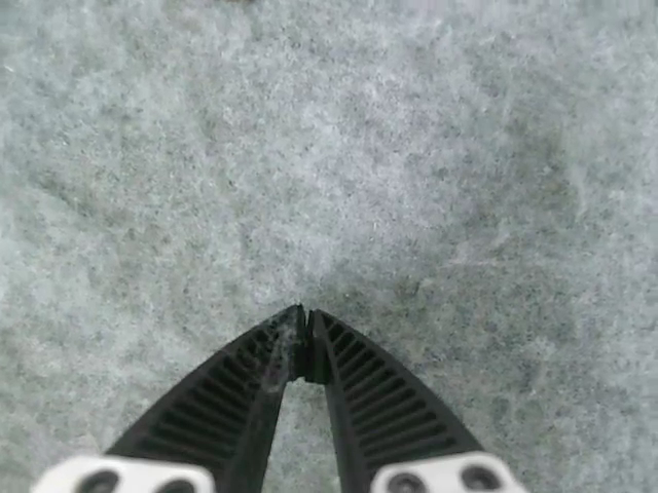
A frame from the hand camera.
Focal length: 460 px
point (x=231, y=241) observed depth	0.146 m
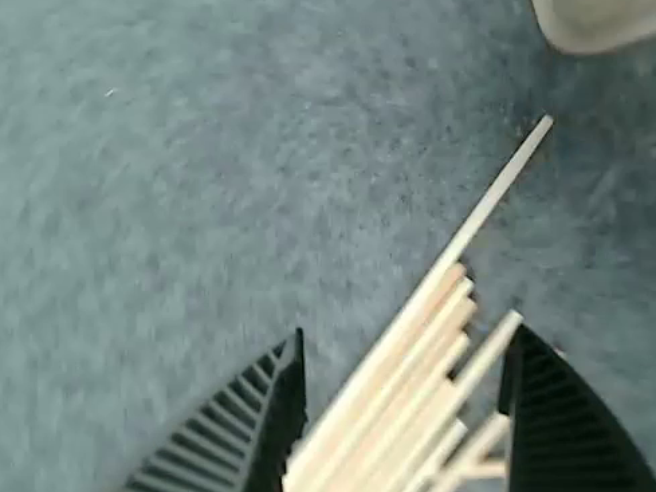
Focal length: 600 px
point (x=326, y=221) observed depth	0.272 m
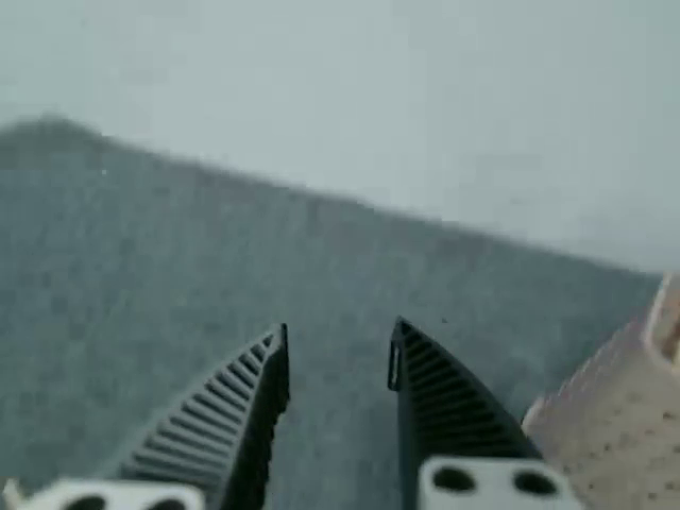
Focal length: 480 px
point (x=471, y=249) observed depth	0.421 m
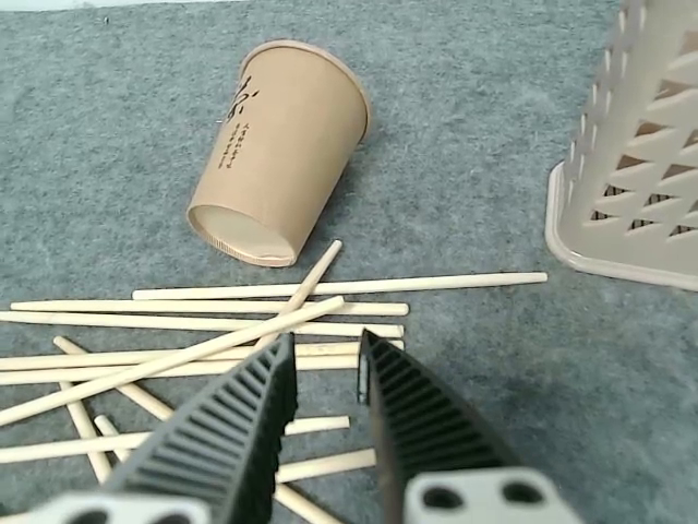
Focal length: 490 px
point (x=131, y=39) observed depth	0.356 m
